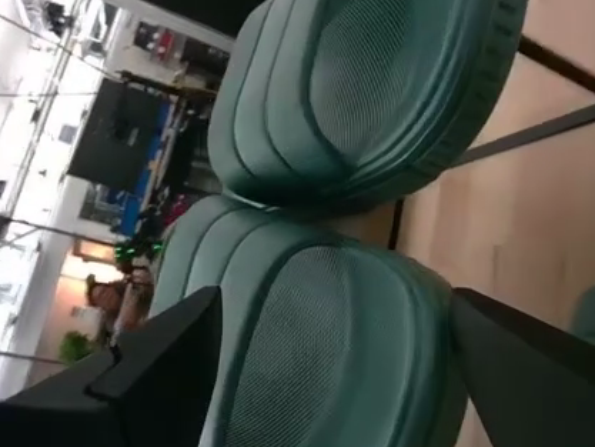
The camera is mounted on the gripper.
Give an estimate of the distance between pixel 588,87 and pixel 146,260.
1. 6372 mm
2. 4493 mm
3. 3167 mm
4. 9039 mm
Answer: 3.
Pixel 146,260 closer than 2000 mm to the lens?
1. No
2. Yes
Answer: 1.
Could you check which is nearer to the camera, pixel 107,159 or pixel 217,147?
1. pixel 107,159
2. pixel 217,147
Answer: 2.
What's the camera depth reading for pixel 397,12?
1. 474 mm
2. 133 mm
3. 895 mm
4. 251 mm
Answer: 2.
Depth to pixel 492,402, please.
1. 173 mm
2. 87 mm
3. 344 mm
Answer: 2.
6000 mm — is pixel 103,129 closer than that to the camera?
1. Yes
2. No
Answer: 1.
